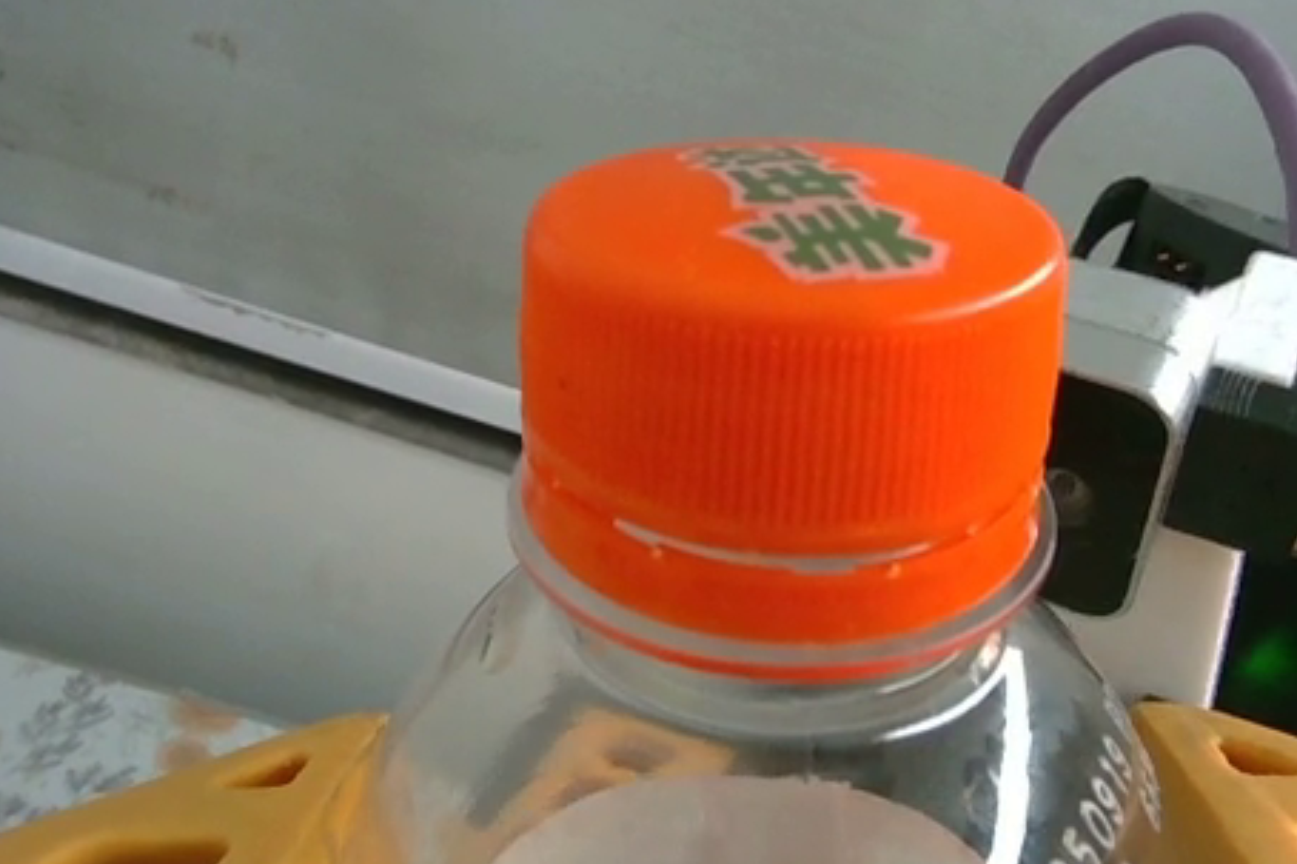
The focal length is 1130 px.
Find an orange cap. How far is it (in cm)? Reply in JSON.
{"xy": [791, 346], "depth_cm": 5.9}
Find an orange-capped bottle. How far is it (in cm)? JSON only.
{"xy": [765, 765], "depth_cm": 6.7}
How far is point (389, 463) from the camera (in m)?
0.762
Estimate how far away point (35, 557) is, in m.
0.785
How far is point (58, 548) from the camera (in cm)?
78.3
